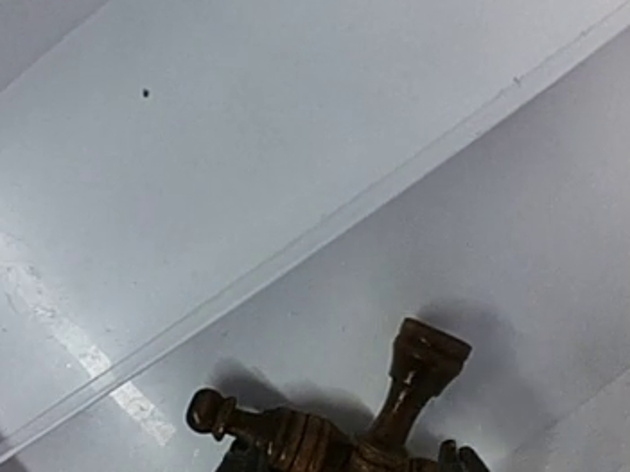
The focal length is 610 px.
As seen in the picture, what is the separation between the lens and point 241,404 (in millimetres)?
152

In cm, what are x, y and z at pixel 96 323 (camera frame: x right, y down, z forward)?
(-5.7, 2.4, 15.2)

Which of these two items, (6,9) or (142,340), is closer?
(6,9)

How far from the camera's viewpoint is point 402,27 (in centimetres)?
13.7

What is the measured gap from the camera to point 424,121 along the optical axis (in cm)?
14.0

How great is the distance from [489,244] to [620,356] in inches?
1.90

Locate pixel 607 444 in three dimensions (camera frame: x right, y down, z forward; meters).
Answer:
(0.067, 0.050, 0.127)

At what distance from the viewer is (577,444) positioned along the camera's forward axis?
0.444 feet

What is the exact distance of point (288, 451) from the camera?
138mm

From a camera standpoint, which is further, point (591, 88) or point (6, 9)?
point (591, 88)

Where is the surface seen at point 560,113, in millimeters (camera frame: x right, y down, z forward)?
(59, -29, 137)

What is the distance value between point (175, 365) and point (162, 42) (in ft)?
0.264

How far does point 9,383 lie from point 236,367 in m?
0.067

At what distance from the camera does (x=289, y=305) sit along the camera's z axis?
0.148 meters

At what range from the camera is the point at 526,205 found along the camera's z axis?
141 mm

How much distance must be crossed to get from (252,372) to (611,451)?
3.47 inches

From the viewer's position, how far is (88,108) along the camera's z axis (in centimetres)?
14.4

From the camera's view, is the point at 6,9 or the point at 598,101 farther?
the point at 598,101

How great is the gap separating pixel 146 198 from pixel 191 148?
1.7 cm

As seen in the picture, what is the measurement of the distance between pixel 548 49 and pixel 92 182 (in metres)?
0.117

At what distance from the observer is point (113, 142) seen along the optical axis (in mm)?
145
